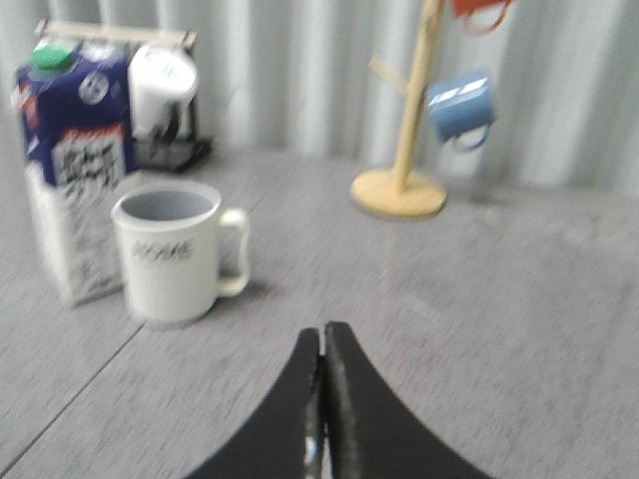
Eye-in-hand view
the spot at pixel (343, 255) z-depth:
21.2 inches
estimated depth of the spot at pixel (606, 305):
18.9 inches
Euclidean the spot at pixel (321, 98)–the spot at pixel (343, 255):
13.8 inches
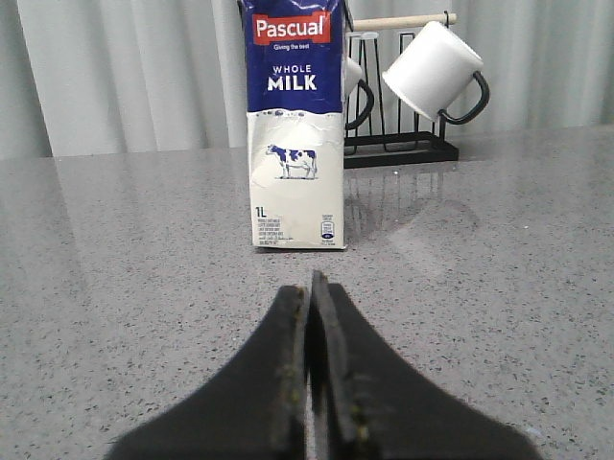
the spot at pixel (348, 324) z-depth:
3.8 inches
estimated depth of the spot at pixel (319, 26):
12.7 inches
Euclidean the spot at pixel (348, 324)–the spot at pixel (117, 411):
7.2 inches
